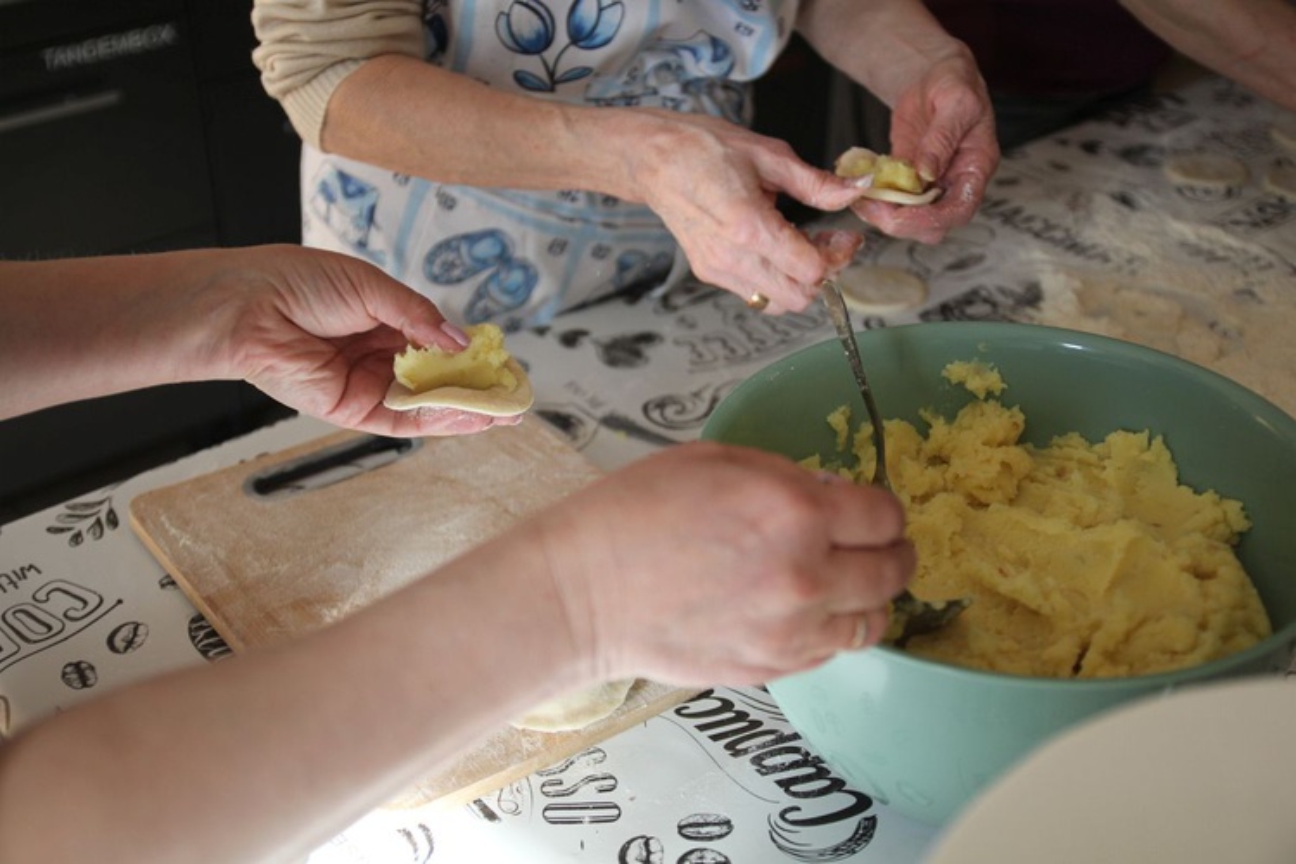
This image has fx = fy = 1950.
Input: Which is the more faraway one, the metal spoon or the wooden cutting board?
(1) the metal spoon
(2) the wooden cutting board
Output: (2) the wooden cutting board
